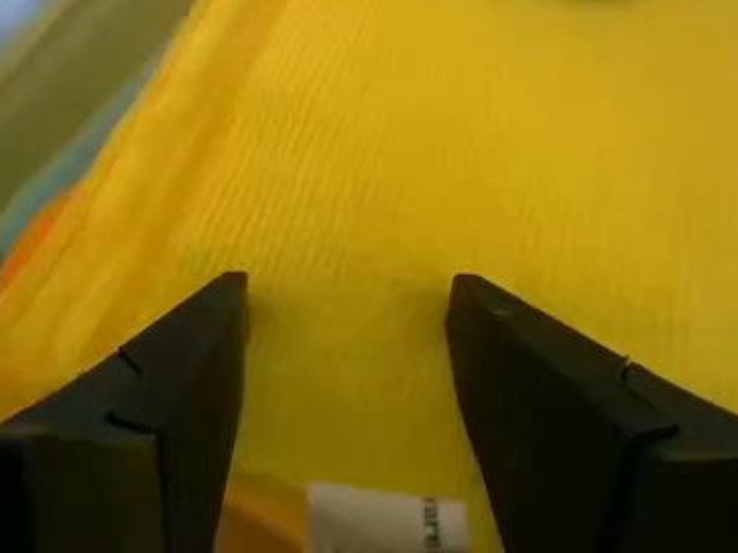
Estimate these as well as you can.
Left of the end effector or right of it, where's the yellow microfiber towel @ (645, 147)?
Right
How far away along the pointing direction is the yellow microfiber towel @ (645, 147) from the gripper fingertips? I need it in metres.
0.034 metres
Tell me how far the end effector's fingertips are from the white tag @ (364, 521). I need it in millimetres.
32 millimetres
